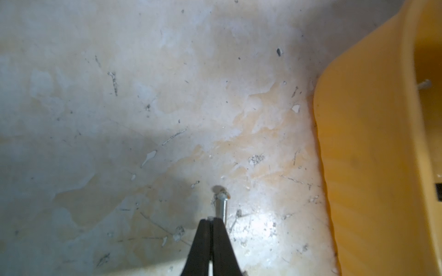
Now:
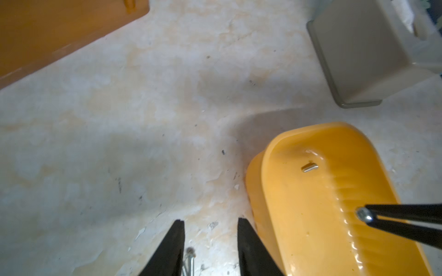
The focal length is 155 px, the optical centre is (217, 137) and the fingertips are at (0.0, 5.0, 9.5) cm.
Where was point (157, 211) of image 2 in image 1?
[174, 130]
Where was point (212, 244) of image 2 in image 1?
[253, 184]
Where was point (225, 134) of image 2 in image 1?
[284, 23]
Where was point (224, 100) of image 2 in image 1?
out of view
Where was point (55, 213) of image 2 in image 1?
[18, 114]
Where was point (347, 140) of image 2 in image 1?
out of view
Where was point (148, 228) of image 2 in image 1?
[161, 152]
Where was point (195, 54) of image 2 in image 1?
out of view
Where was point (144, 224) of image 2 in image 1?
[155, 146]
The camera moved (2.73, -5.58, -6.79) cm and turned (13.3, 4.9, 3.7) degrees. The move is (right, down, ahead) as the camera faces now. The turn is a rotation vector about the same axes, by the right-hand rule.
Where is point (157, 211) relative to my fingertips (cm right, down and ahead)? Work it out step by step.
Match in image 1: (174, 130)
Lens distortion: small, but non-square pixels can throw off triangulation
Depth ≈ 17.5 cm
Right of the camera ≈ -6.7 cm
Down from the camera ≈ 7.9 cm
From the fingertips = (right, down, depth) − fingertips = (-6.7, 7.9, 17.5) − (0.0, 5.0, 9.5) = (-6.7, 2.9, 8.0) cm
Would the fingertips close on that exact spot? no
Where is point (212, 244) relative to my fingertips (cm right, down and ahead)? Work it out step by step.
Match in image 1: (253, 184)
Lens distortion: small
Without the rotation = (253, 184) rotated by (-13.3, -4.9, -3.7) degrees = (247, 223)
Shift in x = 247 − 212 = 35 px
Pixels from centre = 247 − 217 = 30 px
Depth = (focal length × move right − pixels from centre × move ahead) / shift = (155 × 2.73 − 30 × (-6.79)) / 35 = (423.15 − (-203.7)) / 35 = 626.85 / 35 = 17.9 cm
Right of the camera ≈ -0.6 cm
Down from the camera ≈ 11.6 cm
From the fingertips = (right, down, depth) − fingertips = (-0.6, 11.6, 17.9) − (0.0, 5.0, 9.5) = (-0.6, 6.6, 8.4) cm
Would the fingertips close on that exact spot? no
